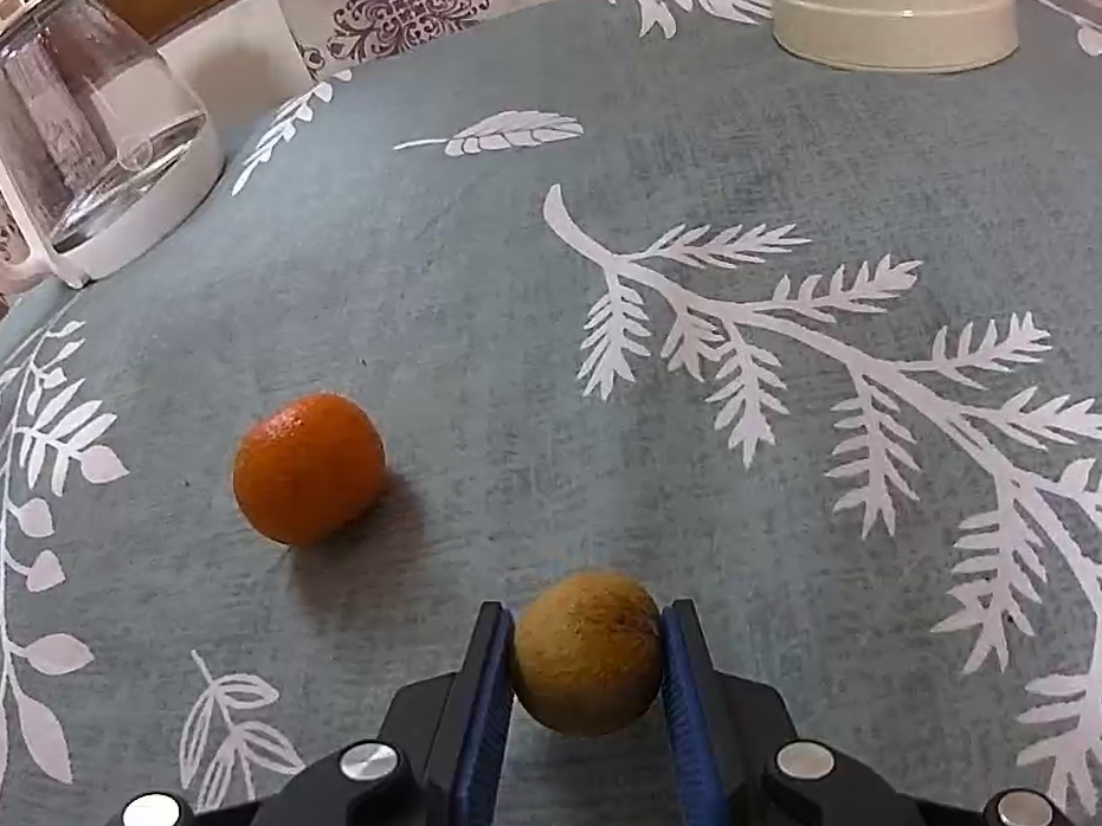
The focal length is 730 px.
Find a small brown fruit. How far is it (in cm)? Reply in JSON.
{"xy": [590, 631], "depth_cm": 10.9}
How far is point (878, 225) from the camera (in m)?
0.199
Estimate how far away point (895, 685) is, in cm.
11.7
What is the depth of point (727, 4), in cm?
36.2
